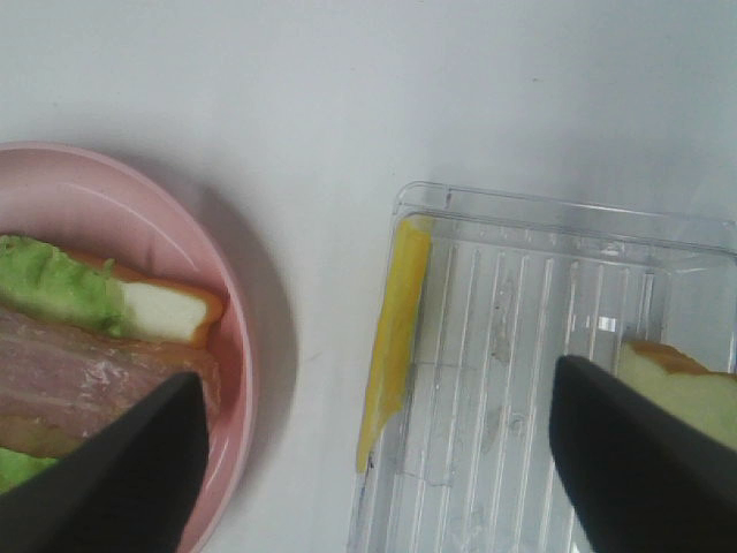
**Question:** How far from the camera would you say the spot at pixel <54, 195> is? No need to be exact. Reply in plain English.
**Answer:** I'd say 0.27 meters.

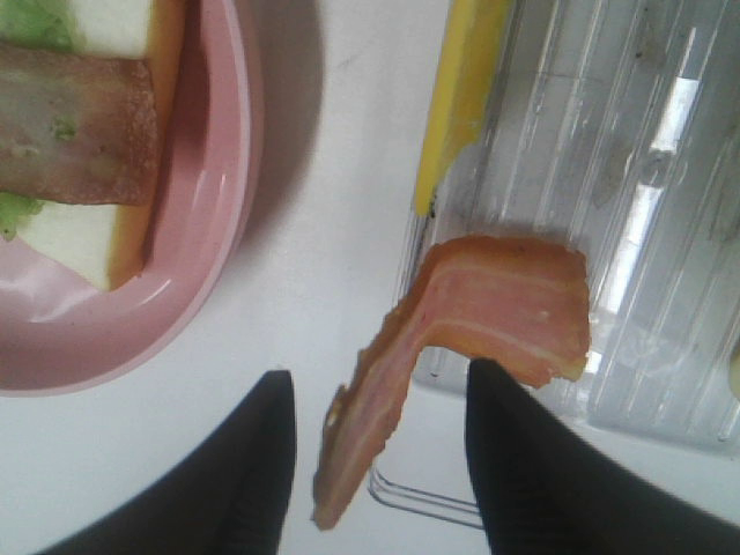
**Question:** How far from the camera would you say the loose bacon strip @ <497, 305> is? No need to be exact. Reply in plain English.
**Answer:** I'd say 0.18 meters.

